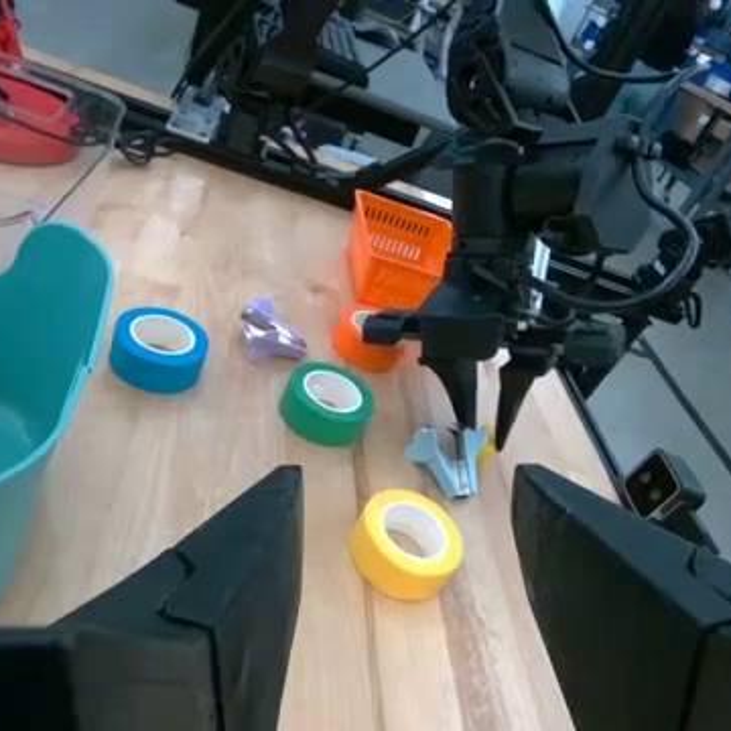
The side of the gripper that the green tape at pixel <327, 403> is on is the left.
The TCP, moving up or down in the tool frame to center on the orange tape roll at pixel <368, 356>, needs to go 0.114m down.
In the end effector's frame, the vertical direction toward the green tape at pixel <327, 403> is down.
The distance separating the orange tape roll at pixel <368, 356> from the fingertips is 0.423m.
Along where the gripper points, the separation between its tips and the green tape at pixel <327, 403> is 0.313m.
